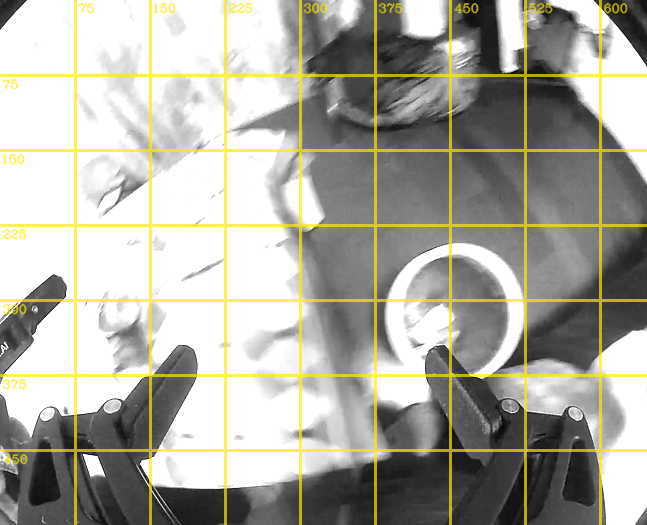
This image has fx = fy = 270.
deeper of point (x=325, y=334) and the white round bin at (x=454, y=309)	The white round bin at (x=454, y=309)
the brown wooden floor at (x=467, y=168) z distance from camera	82.9 cm
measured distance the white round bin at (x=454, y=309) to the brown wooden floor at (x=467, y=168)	53.4 cm
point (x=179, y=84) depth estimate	85.0 cm
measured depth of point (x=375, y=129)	96.9 cm
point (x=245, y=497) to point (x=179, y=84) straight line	146.7 cm
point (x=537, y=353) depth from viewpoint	42.8 cm
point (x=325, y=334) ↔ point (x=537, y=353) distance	48.6 cm
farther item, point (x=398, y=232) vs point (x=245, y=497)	Point (x=398, y=232)
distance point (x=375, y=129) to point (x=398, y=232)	46.5 cm
